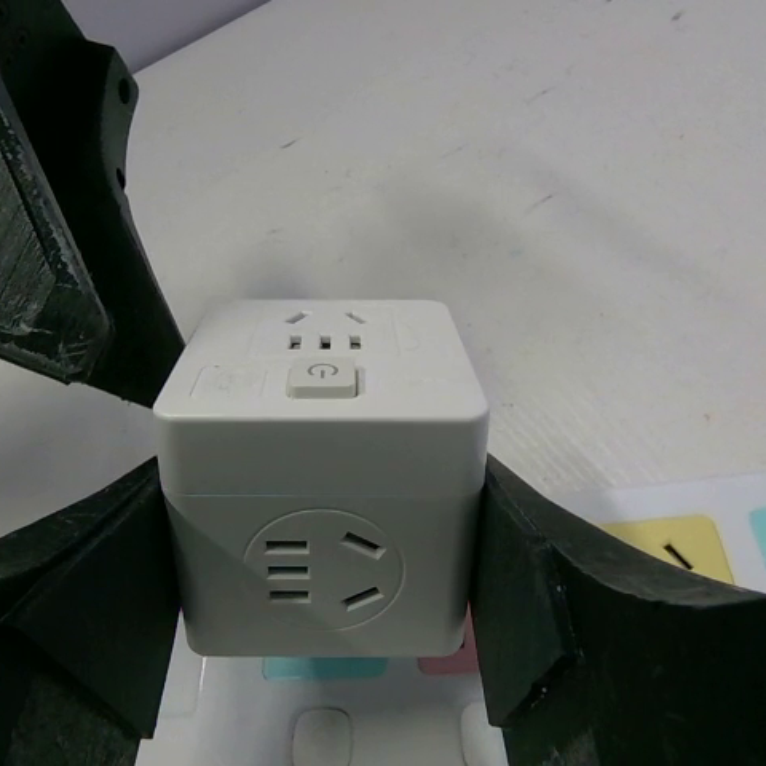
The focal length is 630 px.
Question: If the image were rotated 90 degrees counterclockwise, would the white cube plug adapter be above or below the white power strip?
a: above
b: below
Answer: b

Question: With a horizontal ruler's zero at the left edge of the photo, which has the smaller reading, the white cube plug adapter or the white power strip?
a: the white cube plug adapter
b: the white power strip
Answer: a

